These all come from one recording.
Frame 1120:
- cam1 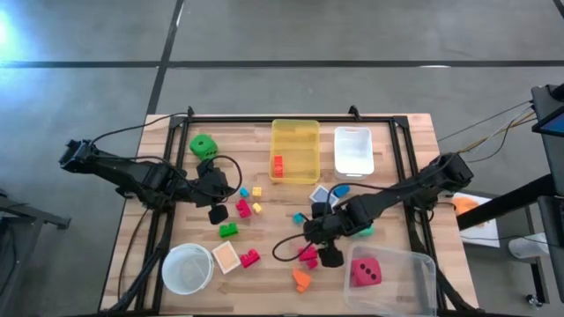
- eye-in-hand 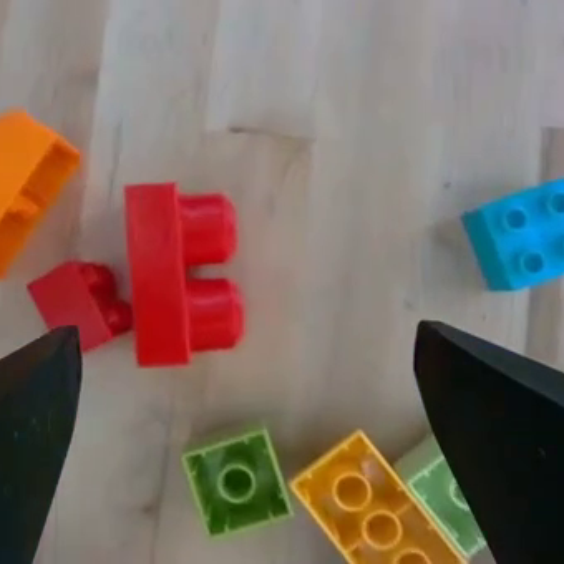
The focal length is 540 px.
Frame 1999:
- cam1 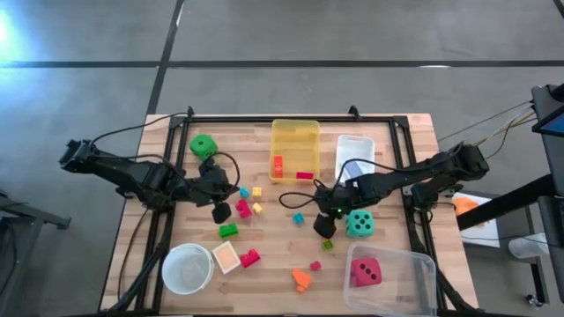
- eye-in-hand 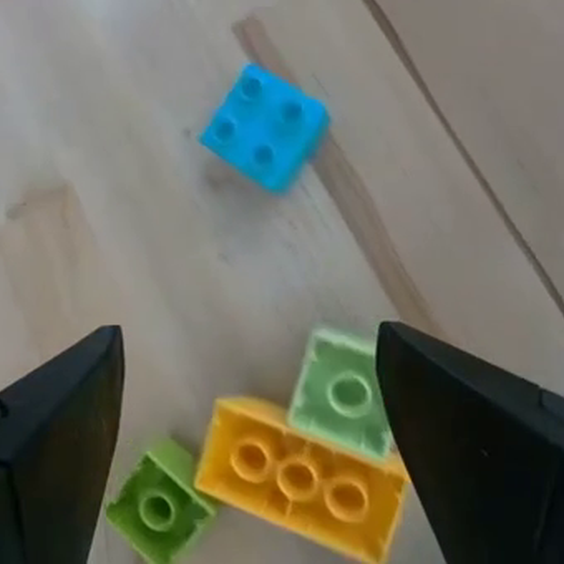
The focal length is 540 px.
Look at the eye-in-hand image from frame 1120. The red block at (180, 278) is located 8.0 centimeters from the end effector's fingertips.
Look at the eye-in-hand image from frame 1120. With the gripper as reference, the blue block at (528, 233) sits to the right.
